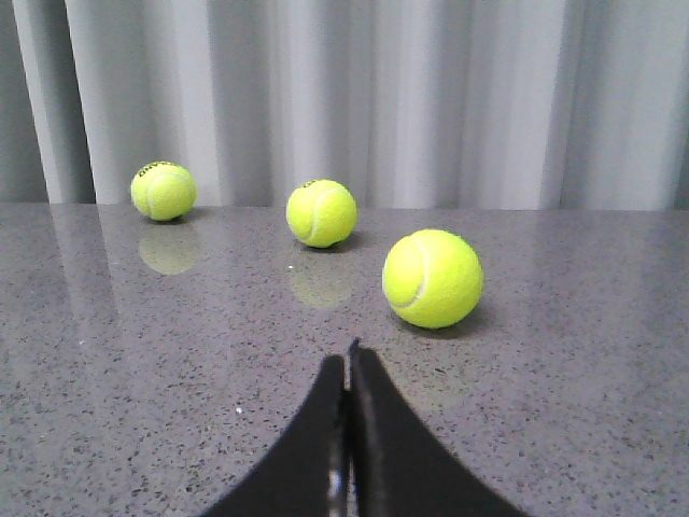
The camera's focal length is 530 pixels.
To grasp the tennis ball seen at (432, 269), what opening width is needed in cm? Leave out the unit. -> 6.5
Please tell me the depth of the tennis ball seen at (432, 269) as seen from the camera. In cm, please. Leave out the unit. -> 33.5
